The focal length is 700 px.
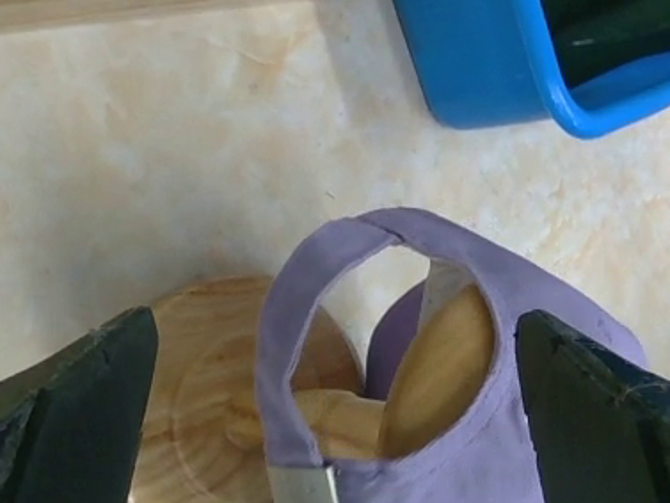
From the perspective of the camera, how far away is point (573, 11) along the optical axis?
44.5cm

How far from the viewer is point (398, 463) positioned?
0.179 m

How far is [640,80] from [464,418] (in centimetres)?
39.0

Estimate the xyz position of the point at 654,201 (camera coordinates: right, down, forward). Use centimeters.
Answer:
(31.2, -4.9, 67.5)

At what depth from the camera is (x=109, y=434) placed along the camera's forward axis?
0.391ft

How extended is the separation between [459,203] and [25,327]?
310 mm

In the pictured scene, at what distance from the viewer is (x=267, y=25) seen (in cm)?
42.9

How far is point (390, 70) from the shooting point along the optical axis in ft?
1.596

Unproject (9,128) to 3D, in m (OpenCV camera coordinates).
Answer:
(-0.159, -0.060, 0.336)

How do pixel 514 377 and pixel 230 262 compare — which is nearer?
pixel 514 377

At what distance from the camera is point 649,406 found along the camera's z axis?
0.092 metres

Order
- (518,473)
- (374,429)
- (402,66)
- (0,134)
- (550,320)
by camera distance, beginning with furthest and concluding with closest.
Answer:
(402,66) → (0,134) → (374,429) → (518,473) → (550,320)

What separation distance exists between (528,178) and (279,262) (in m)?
0.248

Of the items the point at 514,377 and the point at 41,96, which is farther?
the point at 41,96

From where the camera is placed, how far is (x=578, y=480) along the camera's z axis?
0.364 feet

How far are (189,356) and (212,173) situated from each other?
0.107 metres

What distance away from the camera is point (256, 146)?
1.369ft

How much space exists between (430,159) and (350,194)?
80mm

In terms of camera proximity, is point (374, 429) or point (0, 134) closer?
point (374, 429)

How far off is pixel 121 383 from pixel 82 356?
0.013 metres

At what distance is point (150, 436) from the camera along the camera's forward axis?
13.42 inches

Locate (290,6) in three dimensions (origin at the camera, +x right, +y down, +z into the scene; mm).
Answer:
(-29, -157, 441)

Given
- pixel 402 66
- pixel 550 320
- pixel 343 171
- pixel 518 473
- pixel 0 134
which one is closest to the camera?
pixel 550 320
